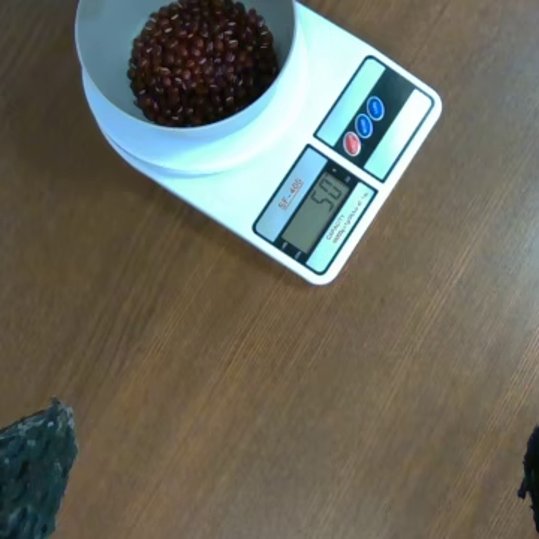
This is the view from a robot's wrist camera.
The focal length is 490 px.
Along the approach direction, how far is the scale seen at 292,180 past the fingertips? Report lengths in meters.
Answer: Close to 0.237 m.
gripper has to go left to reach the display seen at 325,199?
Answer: nope
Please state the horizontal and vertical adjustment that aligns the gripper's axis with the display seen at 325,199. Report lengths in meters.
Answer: It's 0.012 m to the right and 0.026 m down.
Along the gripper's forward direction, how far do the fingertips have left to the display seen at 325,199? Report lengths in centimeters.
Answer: Roughly 23.3 cm ahead of the tips.
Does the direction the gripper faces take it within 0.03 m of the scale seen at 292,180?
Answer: yep
